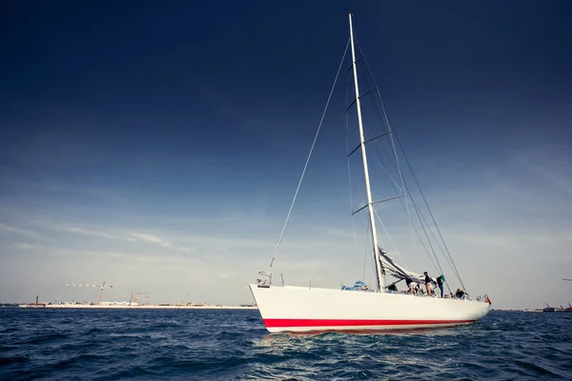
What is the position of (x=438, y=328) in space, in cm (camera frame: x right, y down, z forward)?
(962, 871, 1666)

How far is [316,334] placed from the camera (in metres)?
12.8

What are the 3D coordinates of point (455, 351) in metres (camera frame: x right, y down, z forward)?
(6.73, 6.43, 10.48)

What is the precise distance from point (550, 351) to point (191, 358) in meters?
14.4

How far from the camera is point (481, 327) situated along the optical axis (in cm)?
2039

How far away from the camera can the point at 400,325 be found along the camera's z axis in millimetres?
14539

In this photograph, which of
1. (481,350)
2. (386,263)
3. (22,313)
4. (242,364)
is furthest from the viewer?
(22,313)

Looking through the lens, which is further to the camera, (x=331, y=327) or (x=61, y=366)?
(x=331, y=327)

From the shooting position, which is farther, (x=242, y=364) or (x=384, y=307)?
(x=384, y=307)

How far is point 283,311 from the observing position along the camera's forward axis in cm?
1267

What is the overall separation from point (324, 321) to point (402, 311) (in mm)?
4652

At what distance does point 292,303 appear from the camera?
12656mm

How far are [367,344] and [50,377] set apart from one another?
422 inches

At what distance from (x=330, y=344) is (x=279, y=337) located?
259cm

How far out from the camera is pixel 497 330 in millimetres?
18516

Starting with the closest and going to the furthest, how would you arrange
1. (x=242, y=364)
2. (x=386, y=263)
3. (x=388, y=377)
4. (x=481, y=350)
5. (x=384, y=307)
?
(x=388, y=377) → (x=242, y=364) → (x=481, y=350) → (x=384, y=307) → (x=386, y=263)

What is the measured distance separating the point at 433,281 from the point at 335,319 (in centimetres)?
851

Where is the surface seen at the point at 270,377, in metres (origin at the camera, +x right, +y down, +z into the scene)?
(-0.42, 5.05, 7.09)

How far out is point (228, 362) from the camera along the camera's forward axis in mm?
8766

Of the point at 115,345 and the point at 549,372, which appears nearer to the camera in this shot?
the point at 549,372

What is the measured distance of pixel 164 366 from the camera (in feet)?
27.2

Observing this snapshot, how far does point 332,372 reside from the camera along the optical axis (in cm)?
748

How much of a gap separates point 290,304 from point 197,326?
1494 centimetres
